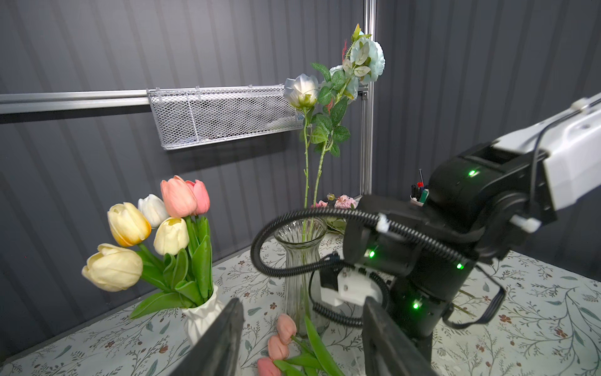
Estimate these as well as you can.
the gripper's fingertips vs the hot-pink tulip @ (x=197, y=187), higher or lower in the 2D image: lower
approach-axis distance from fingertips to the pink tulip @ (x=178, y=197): 6 inches
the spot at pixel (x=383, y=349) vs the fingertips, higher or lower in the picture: lower
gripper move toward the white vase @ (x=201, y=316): left by 5 inches, down by 8 inches and forward by 5 inches
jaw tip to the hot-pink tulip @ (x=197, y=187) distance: 9 inches
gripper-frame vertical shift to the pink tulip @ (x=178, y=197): down by 1 inch
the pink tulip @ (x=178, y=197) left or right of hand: left
